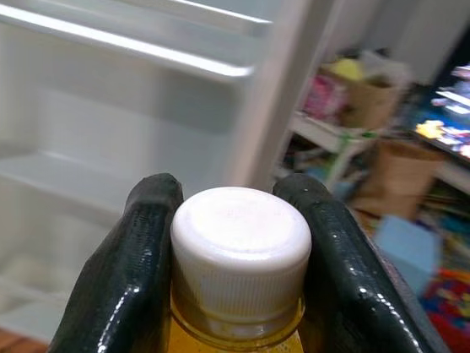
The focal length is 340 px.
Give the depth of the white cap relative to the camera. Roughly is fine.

64 mm from the camera.

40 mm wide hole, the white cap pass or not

Yes.

